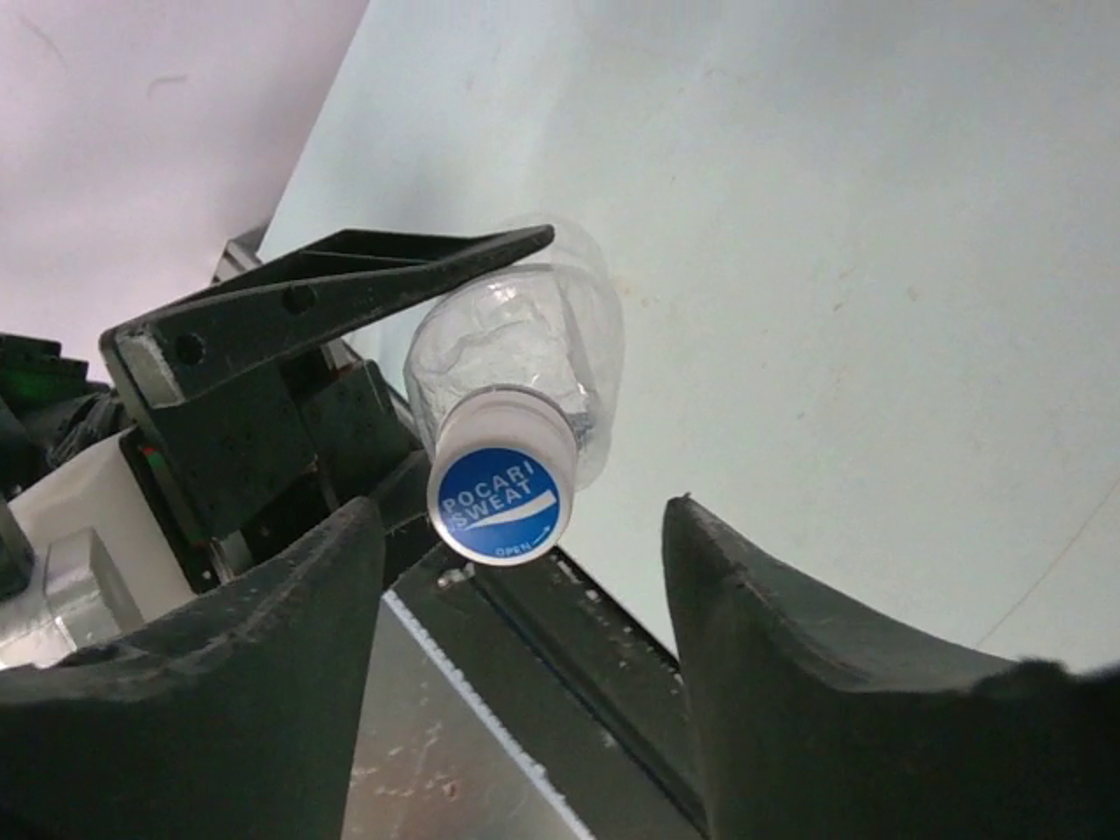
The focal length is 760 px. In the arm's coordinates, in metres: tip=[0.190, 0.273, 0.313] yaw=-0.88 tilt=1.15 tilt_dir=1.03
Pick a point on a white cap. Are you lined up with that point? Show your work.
White cap: pixel (499, 497)
Going straight down, the gripper lands at: (520, 511)
Error right in the picture ≈ -0.002 m
Error up in the picture ≈ 0.003 m
Picture right, in the arm's axes = (cos(yaw), sin(yaw)) = (cos(-0.88), sin(-0.88)) = (0.637, -0.771)
Picture up, in the arm's axes = (-sin(yaw), cos(yaw)) = (0.771, 0.637)
Move = error right × picture right + error up × picture up = -0.002 × (0.637, -0.771) + 0.003 × (0.771, 0.637) = (0.001, 0.003) m
New position = tip + move = (0.190, 0.273) + (0.001, 0.003) = (0.191, 0.276) m
Distance to move = √(0.001² + 0.003²) = 0.003 m
Lined up (within 0.02 m)? 0.003 < 0.02, so yes
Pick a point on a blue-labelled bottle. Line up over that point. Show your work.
Blue-labelled bottle: pixel (515, 357)
Going straight down, the gripper lands at: (520, 511)
Error right in the picture ≈ -0.019 m
Error up in the picture ≈ 0.038 m
Picture right, in the arm's axes = (cos(yaw), sin(yaw)) = (cos(-0.88), sin(-0.88)) = (0.637, -0.771)
Picture up, in the arm's axes = (-sin(yaw), cos(yaw)) = (0.771, 0.637)
Move = error right × picture right + error up × picture up = -0.019 × (0.637, -0.771) + 0.038 × (0.771, 0.637) = (0.017, 0.039) m
New position = tip + move = (0.190, 0.273) + (0.017, 0.039) = (0.207, 0.312) m
Distance to move = √(0.017² + 0.039²) = 0.043 m
Lined up already (within 0.02 m)? 0.043 ≥ 0.02, so no
